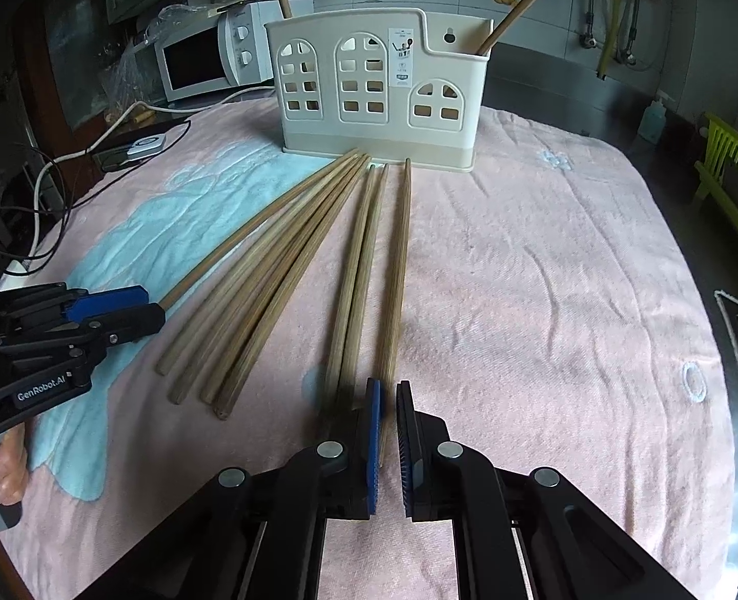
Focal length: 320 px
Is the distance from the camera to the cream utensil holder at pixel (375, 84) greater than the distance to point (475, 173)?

Nope

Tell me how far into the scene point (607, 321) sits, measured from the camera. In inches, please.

5.8 inches

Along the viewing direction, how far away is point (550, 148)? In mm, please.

308 millimetres

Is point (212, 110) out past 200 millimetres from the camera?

Yep

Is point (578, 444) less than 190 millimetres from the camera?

Yep

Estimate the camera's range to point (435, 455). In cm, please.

7.5 centimetres

